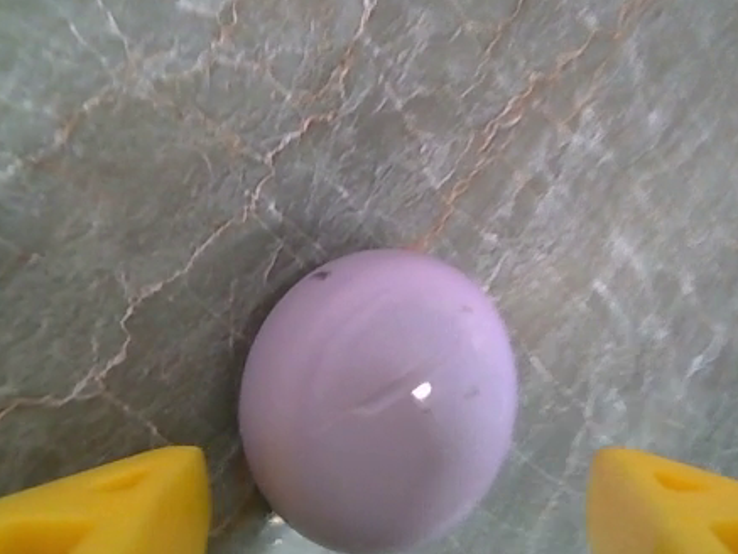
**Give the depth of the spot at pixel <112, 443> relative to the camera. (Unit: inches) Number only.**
4.0

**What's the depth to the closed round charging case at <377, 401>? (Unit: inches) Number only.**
3.8

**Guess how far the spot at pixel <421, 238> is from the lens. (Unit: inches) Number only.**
5.1

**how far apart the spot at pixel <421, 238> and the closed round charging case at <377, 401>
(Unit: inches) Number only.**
1.7

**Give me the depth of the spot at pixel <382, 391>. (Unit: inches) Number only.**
3.8

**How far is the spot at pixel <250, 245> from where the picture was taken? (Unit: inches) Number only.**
4.4

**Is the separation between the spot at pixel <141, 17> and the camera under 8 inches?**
yes

